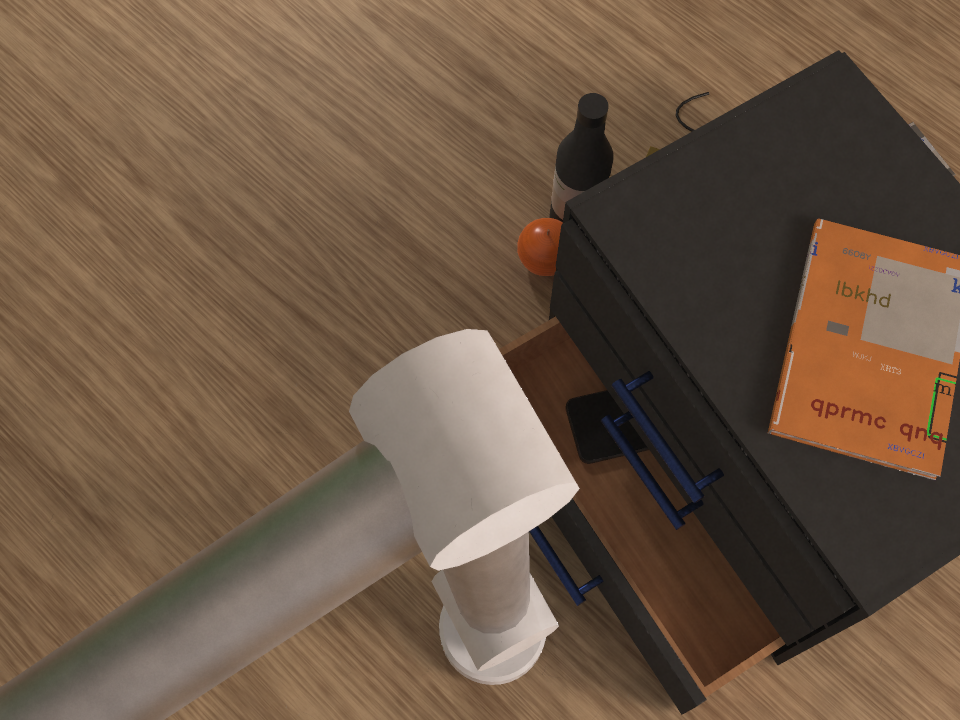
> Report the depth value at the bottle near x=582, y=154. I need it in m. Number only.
1.22
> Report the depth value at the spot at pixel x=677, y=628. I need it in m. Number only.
1.20
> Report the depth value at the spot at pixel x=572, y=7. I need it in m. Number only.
1.49
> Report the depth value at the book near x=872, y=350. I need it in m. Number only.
0.99
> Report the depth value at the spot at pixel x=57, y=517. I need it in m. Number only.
1.25
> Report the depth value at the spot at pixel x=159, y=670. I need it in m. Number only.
0.59
